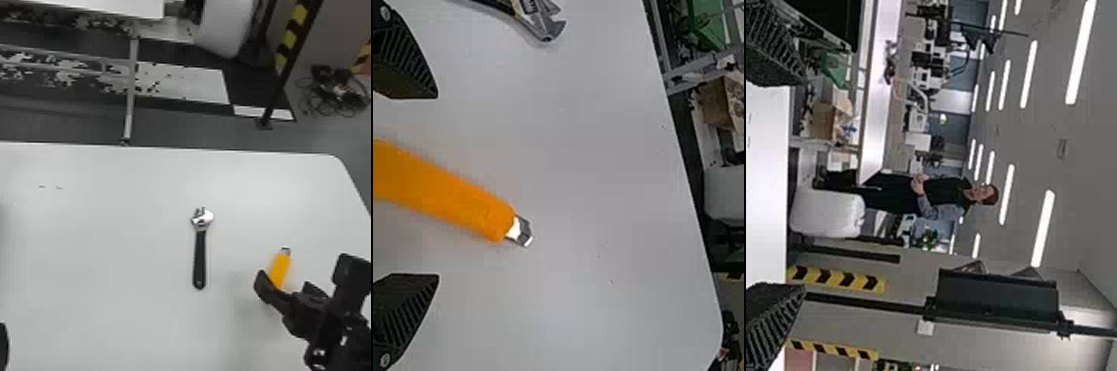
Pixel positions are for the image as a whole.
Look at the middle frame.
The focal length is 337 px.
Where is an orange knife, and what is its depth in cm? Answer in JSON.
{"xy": [417, 186], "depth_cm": 19.8}
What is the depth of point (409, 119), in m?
0.219
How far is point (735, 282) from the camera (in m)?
2.173
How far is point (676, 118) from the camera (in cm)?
221.0
